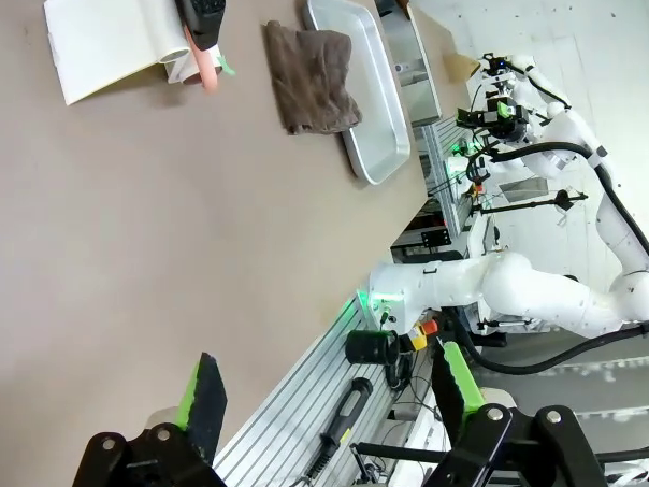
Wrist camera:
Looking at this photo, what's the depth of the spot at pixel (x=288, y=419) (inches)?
25.6

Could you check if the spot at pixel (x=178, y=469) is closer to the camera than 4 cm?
nope

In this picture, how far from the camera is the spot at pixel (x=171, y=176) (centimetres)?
34.3

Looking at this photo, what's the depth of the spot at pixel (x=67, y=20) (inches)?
9.1

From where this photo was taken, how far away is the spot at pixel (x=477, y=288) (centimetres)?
88.5

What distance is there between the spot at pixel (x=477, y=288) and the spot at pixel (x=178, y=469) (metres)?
0.906

